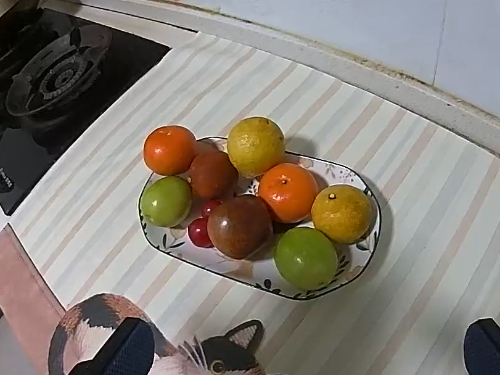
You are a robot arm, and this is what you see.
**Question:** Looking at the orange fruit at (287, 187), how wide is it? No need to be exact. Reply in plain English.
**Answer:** The orange fruit at (287, 187) has a width of 0.05m.

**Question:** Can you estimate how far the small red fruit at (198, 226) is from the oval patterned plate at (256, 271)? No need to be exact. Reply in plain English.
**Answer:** The estimated distance from the small red fruit at (198, 226) to the oval patterned plate at (256, 271) is 0.08m.

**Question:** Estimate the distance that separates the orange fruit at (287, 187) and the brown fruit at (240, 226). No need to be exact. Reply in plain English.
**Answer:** From the orange fruit at (287, 187) to the brown fruit at (240, 226) it is 0.06m.

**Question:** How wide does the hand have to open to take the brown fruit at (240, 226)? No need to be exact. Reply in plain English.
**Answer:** The width of the brown fruit at (240, 226) is 0.06m.

